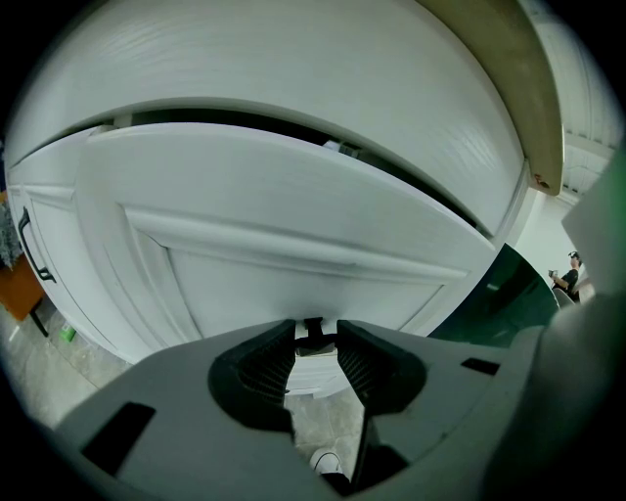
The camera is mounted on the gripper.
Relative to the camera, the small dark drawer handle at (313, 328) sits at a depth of 0.100 meters.
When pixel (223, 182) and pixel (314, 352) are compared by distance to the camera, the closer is pixel (223, 182).
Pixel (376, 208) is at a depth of 0.064 meters.
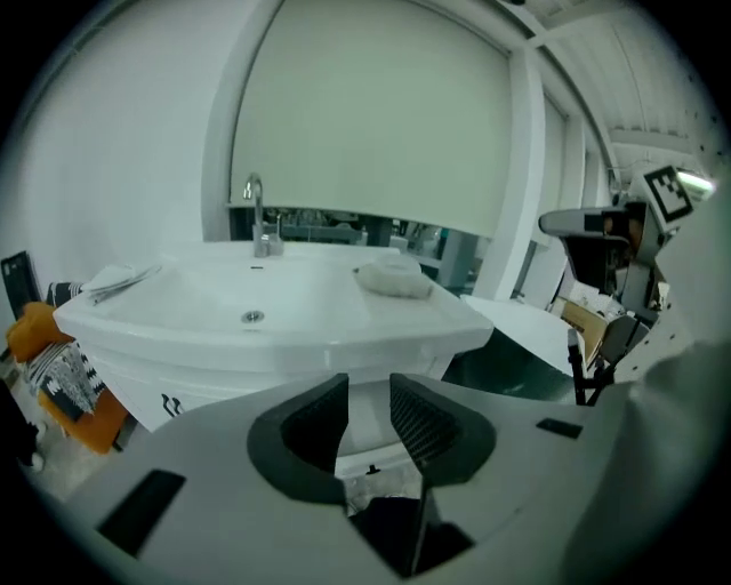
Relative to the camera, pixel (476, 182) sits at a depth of 0.808 meters.
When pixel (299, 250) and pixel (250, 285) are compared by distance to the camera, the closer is pixel (250, 285).
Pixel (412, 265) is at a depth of 0.422 meters.
